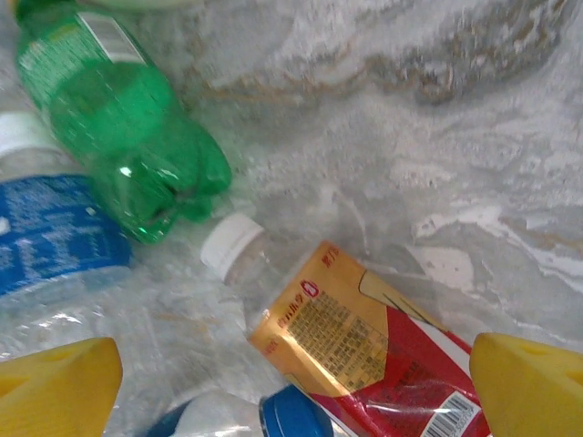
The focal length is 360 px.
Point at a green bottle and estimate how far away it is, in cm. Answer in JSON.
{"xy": [157, 167], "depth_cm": 14.7}
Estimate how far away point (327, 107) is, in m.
0.196
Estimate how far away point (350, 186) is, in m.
0.191
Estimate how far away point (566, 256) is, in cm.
17.3
